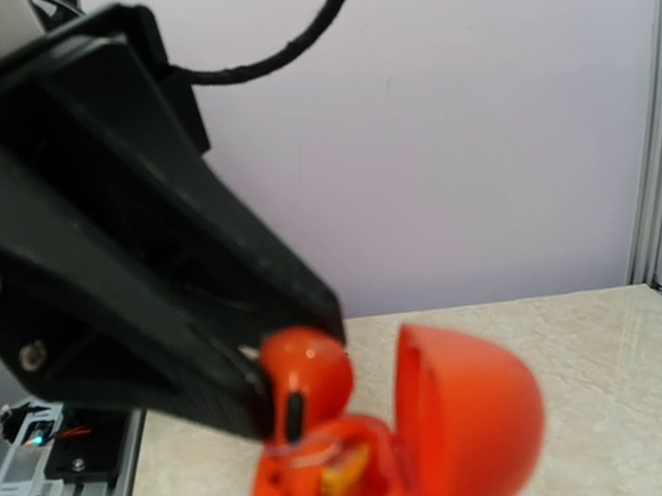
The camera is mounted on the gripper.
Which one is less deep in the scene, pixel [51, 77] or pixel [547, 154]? pixel [51, 77]
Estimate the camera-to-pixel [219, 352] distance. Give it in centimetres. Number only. 8.4
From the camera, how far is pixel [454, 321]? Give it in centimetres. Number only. 77.4
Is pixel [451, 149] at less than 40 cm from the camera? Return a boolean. false
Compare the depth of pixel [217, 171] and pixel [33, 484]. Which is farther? pixel [217, 171]
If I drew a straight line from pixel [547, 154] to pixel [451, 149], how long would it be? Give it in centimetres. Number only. 14.5
